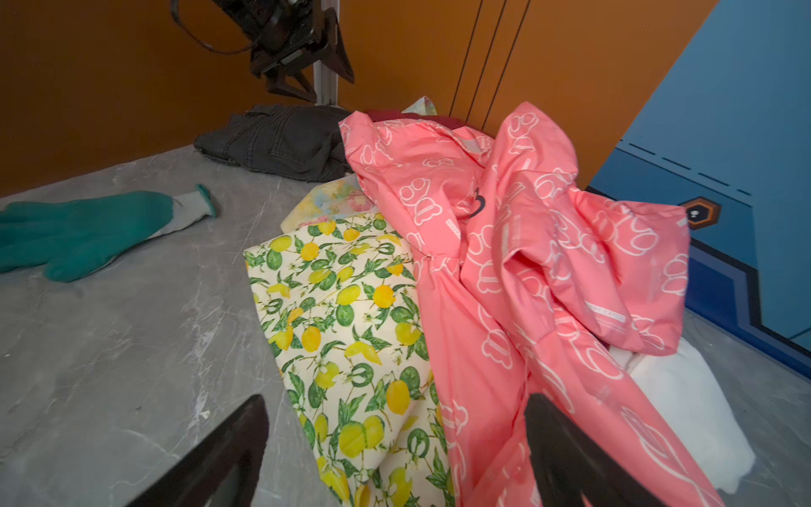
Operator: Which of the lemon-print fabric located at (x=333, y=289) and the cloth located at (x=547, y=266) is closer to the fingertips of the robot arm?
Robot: The cloth
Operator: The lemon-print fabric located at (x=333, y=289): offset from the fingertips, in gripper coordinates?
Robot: 6.0 centimetres left, 8.0 centimetres down and 17.9 centimetres forward
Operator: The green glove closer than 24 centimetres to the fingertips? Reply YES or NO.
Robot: NO
